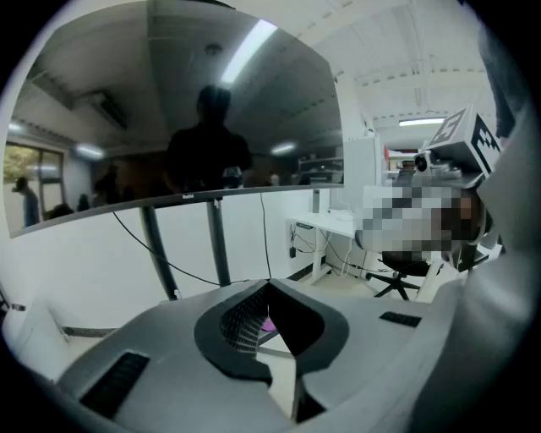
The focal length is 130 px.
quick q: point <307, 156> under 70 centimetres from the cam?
Yes.
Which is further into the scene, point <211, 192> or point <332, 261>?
The more distant is point <332, 261>.
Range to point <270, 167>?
32.4 centimetres.
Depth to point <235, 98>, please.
23.4 centimetres.
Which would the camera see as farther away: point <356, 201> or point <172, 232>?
The farther one is point <356, 201>.
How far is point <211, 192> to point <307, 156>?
Approximately 31.3 centimetres.
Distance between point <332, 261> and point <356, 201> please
The distance is about 72.5 centimetres.
